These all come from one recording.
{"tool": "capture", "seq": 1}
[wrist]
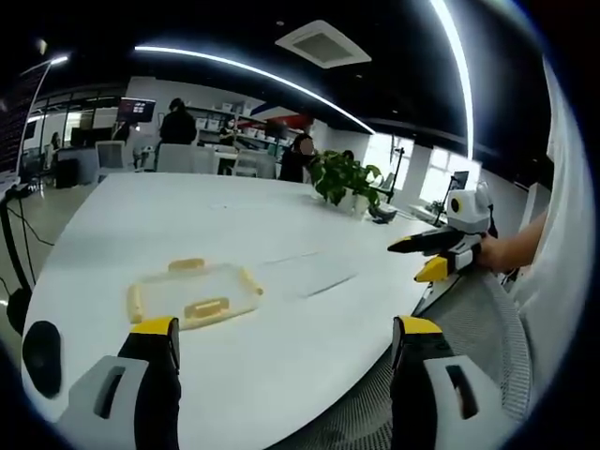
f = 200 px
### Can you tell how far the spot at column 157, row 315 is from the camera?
about 19 cm

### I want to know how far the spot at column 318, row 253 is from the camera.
about 47 cm

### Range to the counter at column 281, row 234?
about 53 cm

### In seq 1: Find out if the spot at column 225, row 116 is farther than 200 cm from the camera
yes

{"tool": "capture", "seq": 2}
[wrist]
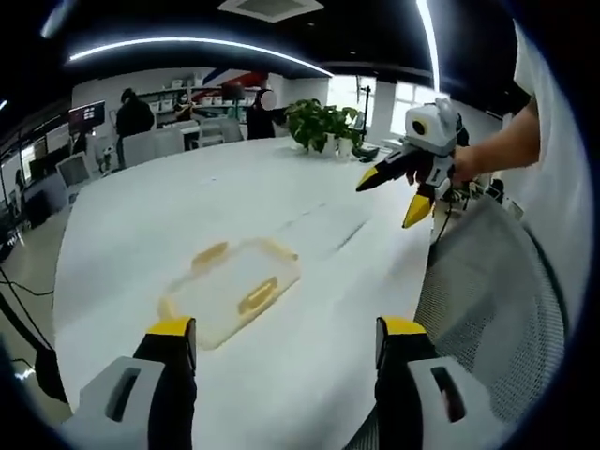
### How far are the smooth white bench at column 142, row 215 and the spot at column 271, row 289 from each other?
about 38 cm

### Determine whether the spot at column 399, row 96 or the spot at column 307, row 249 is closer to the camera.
the spot at column 307, row 249

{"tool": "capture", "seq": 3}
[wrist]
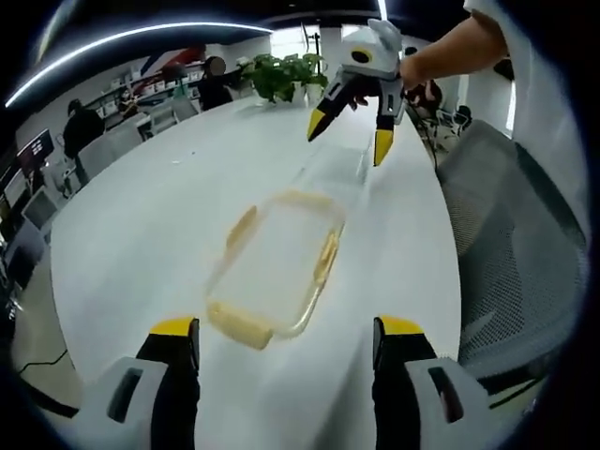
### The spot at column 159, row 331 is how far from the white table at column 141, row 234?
about 26 cm

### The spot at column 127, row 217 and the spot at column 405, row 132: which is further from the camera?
the spot at column 405, row 132

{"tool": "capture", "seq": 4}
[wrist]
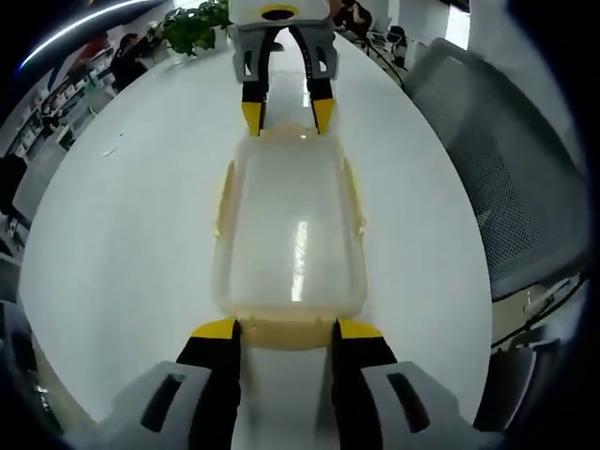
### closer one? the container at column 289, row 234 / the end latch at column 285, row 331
the end latch

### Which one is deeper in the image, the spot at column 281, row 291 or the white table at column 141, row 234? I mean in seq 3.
the white table at column 141, row 234

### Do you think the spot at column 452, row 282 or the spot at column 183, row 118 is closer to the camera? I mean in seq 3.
the spot at column 452, row 282

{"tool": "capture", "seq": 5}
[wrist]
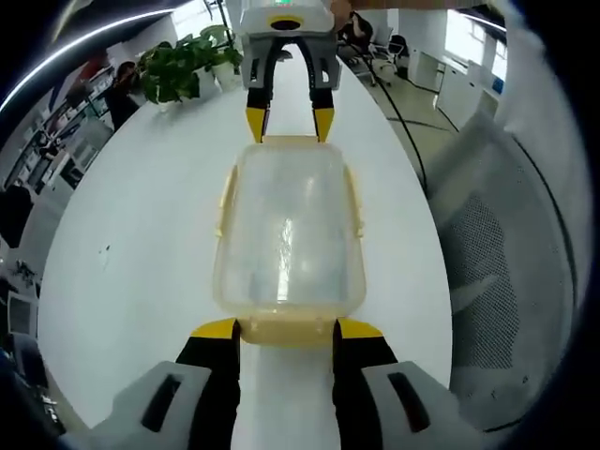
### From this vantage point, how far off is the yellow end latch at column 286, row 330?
about 11 cm

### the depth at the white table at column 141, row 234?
about 28 cm

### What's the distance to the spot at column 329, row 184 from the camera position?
about 24 cm

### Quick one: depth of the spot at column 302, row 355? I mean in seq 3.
about 14 cm

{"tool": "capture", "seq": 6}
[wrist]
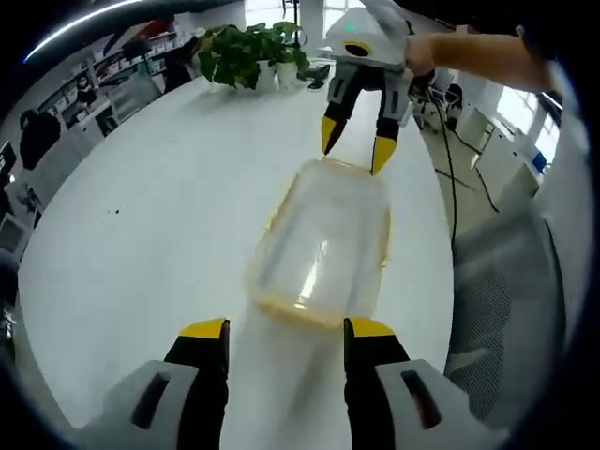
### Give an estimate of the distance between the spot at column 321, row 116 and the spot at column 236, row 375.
about 54 cm

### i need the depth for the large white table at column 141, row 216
about 27 cm

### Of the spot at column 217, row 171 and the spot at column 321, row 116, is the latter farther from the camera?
yes

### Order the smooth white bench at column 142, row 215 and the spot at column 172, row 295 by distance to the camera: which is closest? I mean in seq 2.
the spot at column 172, row 295

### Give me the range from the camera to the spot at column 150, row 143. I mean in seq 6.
about 40 cm

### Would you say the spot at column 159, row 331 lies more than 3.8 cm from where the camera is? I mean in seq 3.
yes

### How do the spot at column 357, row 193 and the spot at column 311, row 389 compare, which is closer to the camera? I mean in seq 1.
the spot at column 311, row 389

